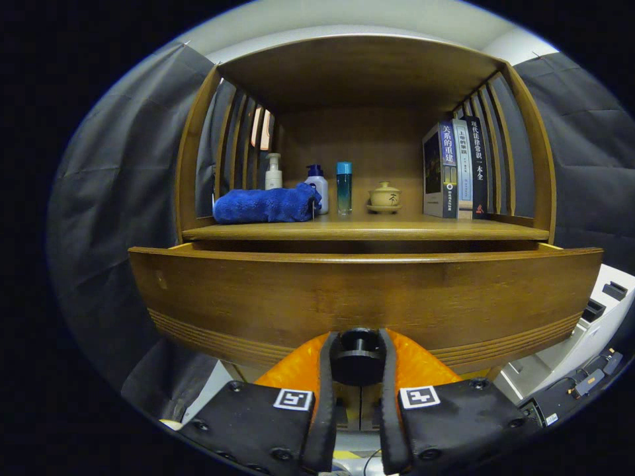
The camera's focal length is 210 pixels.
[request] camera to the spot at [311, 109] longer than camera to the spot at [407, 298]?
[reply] yes
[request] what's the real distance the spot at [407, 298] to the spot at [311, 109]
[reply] about 69 cm
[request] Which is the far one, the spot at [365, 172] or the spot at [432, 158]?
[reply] the spot at [365, 172]
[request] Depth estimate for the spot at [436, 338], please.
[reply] about 14 cm
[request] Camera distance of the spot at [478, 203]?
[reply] about 34 cm
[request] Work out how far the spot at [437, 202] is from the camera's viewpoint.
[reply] about 40 cm
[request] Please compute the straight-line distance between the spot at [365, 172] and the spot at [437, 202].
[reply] about 25 cm
